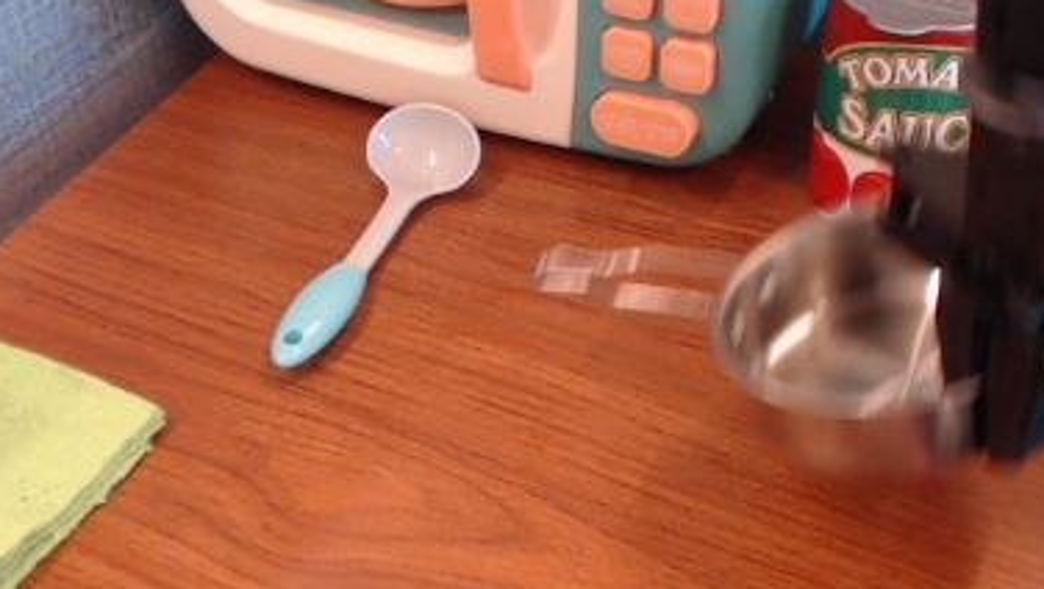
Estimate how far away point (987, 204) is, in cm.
37.9
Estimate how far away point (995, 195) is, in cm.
37.5
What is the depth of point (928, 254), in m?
0.42
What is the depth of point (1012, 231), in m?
0.38
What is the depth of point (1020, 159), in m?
0.36
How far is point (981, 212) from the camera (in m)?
0.38
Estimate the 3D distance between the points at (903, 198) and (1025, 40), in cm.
8.6
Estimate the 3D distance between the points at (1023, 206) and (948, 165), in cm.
4.2
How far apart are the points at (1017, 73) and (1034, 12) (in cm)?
1.5
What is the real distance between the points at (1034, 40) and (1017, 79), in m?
0.01
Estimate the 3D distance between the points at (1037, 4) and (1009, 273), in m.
0.07
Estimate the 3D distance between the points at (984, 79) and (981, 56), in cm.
0.5
